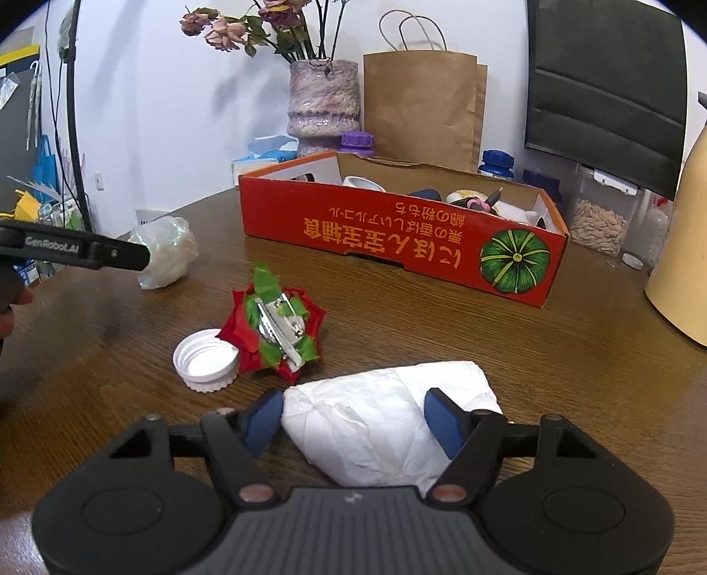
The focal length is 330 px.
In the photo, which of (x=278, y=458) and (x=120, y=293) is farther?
(x=120, y=293)

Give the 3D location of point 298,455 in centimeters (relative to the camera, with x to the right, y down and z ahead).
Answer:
(-2.6, 6.4, 14.3)

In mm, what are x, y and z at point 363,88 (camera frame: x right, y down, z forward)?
(17, -434, 508)

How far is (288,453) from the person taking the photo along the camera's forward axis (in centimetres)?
14.4

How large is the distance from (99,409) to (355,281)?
8.59 inches

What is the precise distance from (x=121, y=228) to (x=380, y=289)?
145.3 centimetres

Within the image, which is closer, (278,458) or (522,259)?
(278,458)

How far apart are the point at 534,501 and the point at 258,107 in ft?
2.735

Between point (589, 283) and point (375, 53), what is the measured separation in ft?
1.621

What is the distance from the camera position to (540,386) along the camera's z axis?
183mm

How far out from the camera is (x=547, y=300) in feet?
0.885

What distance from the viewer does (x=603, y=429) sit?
5.96 inches

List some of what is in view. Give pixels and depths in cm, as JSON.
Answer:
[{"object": "white bottle cap", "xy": [206, 361], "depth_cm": 16.9}, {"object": "red-and-green flower clip", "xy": [274, 327], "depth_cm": 16.7}, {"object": "white paper cup", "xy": [385, 429], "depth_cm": 11.8}, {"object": "brown table", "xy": [530, 354], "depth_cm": 20.7}]

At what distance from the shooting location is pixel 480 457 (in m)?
0.068

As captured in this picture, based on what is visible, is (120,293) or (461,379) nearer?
(461,379)

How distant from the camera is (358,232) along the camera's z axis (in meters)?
0.293

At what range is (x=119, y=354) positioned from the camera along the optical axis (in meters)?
0.188

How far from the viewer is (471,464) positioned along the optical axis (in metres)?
0.066
